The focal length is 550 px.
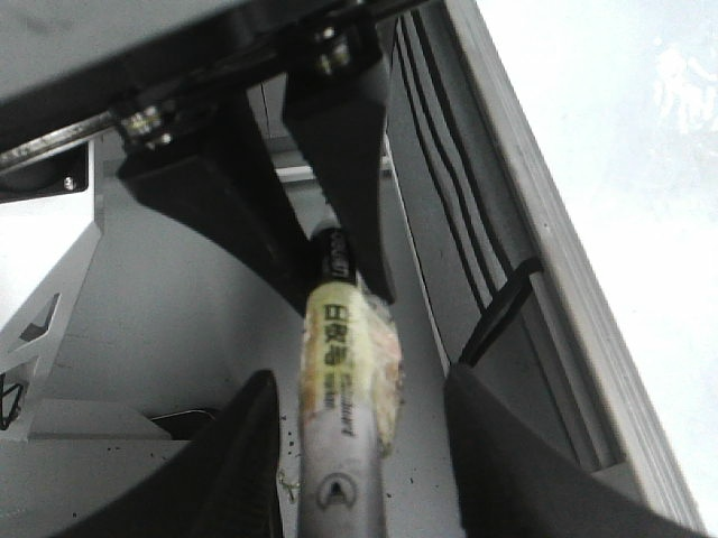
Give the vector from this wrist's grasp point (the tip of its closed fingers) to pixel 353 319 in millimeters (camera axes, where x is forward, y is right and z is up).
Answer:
(10, -3, 17)

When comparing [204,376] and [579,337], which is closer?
[579,337]

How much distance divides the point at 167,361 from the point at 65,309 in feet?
2.334

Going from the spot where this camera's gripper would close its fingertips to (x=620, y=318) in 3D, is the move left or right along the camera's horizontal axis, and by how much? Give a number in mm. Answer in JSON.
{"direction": "right", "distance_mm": 122}

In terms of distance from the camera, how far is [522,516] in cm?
6.7

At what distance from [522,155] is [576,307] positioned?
0.095m

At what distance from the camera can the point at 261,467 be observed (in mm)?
93

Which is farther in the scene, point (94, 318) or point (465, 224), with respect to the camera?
point (94, 318)

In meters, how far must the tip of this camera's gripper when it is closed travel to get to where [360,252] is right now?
0.041

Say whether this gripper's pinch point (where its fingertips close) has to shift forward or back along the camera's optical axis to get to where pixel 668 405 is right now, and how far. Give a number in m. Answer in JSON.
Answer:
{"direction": "forward", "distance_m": 0.126}

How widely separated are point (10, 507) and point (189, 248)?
2.652 ft

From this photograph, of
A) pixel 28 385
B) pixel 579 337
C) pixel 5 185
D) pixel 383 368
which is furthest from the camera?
pixel 28 385

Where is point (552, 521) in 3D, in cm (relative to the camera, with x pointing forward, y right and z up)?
(6.3, 2.2, -3.0)

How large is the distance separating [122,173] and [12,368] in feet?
1.303

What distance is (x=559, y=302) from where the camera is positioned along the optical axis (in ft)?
0.956

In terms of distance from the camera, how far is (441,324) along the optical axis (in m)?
0.673

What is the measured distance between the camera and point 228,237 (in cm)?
13.2

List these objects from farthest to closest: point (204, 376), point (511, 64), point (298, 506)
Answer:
point (204, 376) → point (511, 64) → point (298, 506)

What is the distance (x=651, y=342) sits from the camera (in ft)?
0.830

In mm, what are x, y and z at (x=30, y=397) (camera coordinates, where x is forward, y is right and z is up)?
(471, -283, -119)

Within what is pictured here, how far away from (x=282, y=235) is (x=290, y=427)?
0.980 m

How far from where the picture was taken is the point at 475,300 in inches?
20.80

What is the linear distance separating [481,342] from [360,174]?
458mm

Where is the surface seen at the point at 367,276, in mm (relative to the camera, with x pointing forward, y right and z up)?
(148, 1, -5)

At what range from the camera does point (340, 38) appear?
10.3 centimetres

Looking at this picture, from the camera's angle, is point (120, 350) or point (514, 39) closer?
point (514, 39)

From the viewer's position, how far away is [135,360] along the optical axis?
1.103 m
